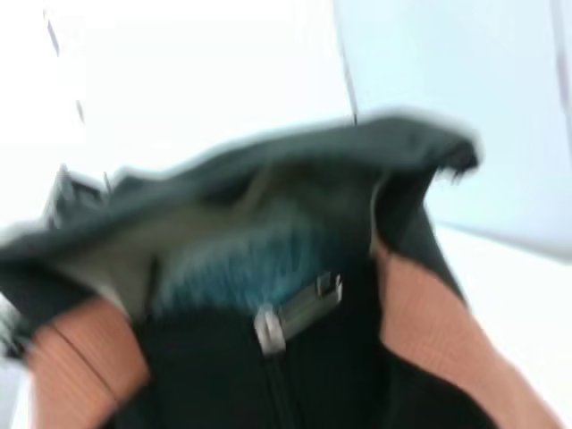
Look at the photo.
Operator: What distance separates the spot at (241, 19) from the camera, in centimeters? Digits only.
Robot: 79.3
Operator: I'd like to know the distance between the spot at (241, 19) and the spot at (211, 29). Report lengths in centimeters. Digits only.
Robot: 4.8
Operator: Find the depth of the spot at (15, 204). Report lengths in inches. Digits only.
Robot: 28.6
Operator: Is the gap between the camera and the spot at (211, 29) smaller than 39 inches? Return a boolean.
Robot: true
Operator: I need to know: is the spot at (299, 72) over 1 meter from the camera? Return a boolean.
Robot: false
